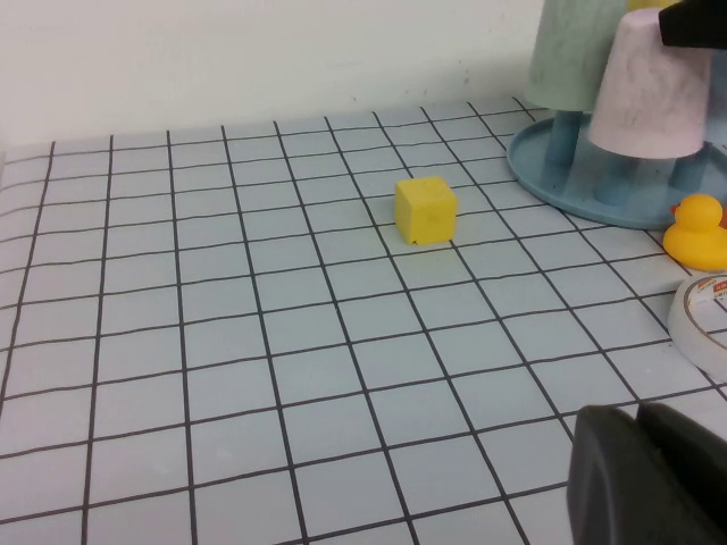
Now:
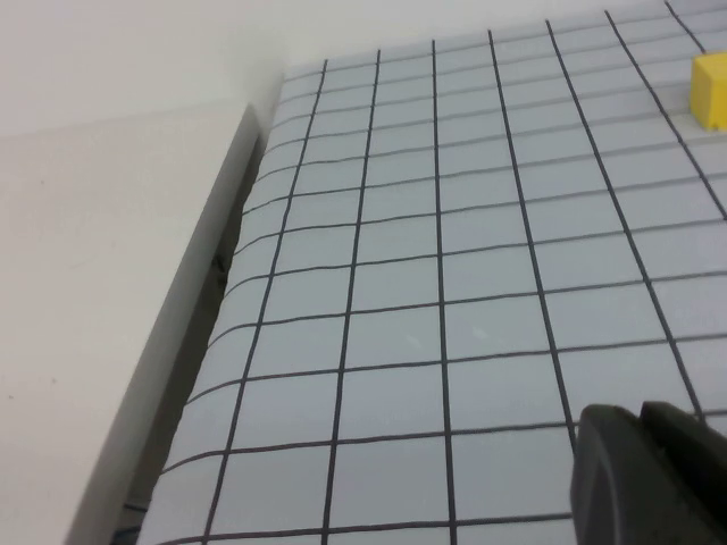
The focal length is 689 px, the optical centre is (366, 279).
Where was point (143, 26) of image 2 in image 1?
out of view
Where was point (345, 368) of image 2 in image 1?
[90, 504]
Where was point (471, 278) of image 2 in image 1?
[216, 395]
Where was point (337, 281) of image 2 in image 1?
[77, 406]
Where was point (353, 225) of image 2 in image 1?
[93, 338]
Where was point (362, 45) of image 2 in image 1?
[95, 129]
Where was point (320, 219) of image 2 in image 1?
[56, 332]
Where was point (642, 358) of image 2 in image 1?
[362, 467]
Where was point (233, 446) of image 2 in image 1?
out of view
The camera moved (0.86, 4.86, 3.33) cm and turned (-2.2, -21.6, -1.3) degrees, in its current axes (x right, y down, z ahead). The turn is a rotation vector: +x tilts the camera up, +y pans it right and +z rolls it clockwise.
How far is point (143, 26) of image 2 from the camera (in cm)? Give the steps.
Match in image 1: out of view, so can't triangulate
Depth by eye ≈ 59.5 cm
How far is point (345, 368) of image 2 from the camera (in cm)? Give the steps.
Match in image 1: (90, 504)
Lens distortion: small
With the camera's turn undone = (90, 504) rotated by (2.2, 21.6, 1.3) degrees = (360, 457)
Parallax in y = 457 - 368 = 89 px
Pixels from centre = 457 - 279 = 178 px
Depth = (focal length * move down - pixels from centre * move ahead) / parallax = (689 * 4.86 - 178 * 3.33) / 89 = (3348.54 - 592.74) / 89 = 2755.8 / 89 = 31.0 cm
